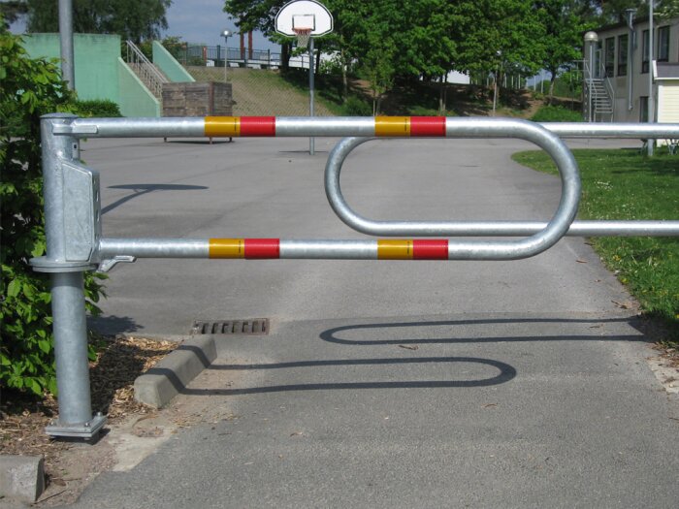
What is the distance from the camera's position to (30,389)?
4707mm

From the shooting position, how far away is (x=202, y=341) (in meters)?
5.86

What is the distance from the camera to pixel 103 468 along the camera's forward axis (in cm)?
411

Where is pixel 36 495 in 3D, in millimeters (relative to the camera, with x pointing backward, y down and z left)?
(-3754, 990, 1242)

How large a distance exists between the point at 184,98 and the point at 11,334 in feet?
111

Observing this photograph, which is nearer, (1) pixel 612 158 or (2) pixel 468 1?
(1) pixel 612 158

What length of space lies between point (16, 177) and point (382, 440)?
91.0 inches

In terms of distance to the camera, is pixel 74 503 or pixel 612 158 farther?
pixel 612 158

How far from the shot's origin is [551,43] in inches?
2672

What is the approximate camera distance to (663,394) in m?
5.06

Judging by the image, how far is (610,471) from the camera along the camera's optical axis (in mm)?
4023

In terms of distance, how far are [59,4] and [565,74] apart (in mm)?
63840

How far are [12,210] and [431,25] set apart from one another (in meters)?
61.0

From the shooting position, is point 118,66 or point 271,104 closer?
point 118,66

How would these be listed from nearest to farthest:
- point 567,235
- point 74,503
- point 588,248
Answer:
point 74,503 → point 567,235 → point 588,248

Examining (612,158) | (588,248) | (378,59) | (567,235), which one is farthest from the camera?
(378,59)

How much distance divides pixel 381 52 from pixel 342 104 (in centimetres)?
703

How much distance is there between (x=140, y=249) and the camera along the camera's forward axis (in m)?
4.21

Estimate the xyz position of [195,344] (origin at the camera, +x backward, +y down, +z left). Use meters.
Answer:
(-5.76, 0.57, 0.91)

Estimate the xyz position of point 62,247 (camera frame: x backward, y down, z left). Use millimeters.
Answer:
(-4109, -30, 1242)

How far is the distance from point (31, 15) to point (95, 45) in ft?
90.2

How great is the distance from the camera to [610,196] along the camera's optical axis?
45.6 ft

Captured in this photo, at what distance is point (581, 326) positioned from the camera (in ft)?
21.7
